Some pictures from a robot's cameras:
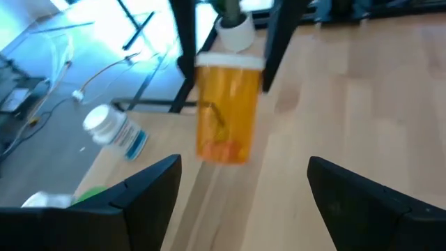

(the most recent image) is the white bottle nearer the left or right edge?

left

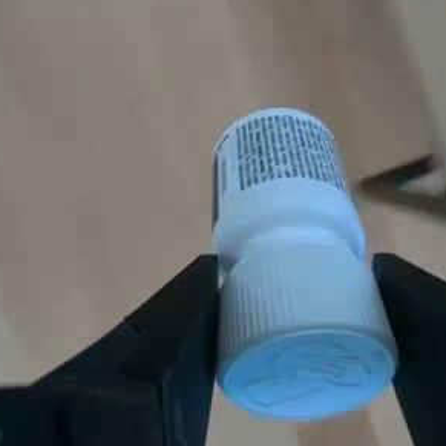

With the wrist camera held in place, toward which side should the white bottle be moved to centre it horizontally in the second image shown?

left

